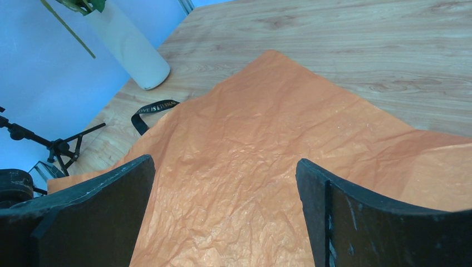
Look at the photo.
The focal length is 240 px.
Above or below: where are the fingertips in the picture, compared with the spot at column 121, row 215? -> Above.
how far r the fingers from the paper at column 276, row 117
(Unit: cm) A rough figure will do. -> 26 cm.
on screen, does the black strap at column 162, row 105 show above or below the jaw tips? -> Above.
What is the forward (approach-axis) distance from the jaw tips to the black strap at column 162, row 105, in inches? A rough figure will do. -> 13 in.
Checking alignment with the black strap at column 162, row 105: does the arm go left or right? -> Left.
